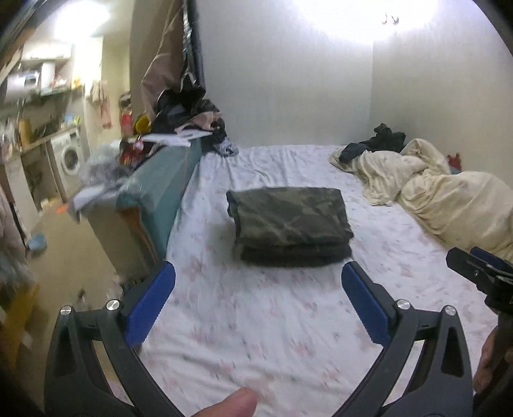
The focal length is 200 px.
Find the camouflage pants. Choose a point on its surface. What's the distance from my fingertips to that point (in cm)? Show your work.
Where the fingertips would meet: at (257, 257), depth ≈ 13.1 cm
Camouflage pants: at (290, 227), depth ≈ 45.8 cm
Forward = object depth - fingertip depth = 45.8 - 13.1 = 32.7 cm
Right of the fingertips ≈ 7.7 cm
Down from the fingertips ≈ 1.7 cm
Distance = √(forward² + right² + down²) = √(32.7² + 7.7² + 1.7²) = 33.6 cm
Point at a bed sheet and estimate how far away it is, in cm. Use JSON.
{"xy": [256, 320], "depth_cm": 35.7}
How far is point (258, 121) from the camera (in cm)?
146.3
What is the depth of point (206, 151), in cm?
126.1
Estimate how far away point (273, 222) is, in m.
0.466
